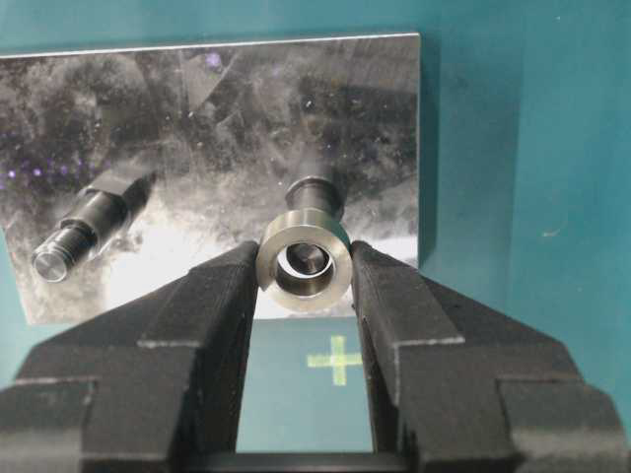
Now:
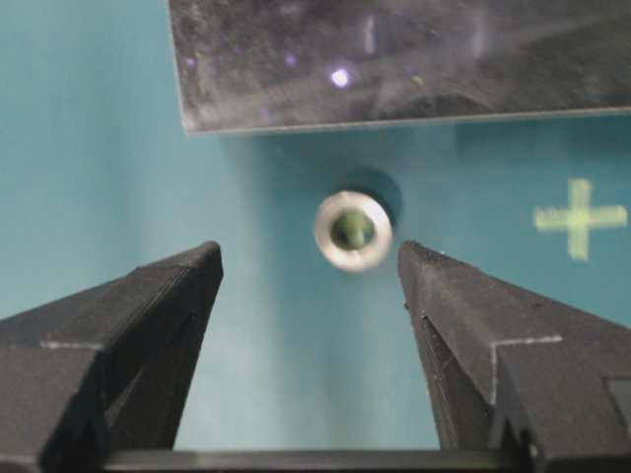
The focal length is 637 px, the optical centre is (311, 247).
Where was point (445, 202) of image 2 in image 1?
hidden
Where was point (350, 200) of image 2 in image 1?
hidden
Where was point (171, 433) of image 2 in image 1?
on the gripper
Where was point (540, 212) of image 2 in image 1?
[311, 357]
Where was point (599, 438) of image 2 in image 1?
on the gripper
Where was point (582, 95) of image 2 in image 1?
hidden
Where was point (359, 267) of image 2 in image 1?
hidden
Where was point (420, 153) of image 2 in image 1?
hidden
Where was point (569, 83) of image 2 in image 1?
hidden
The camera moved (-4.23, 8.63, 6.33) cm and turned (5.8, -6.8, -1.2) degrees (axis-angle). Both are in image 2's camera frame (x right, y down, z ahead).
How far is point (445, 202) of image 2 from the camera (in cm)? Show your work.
Same point in image 1: hidden, so can't triangulate
Estimated depth ≈ 20.8 cm
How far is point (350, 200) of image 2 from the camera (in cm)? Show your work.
Same point in image 1: hidden, so can't triangulate
Estimated depth ≈ 20.2 cm
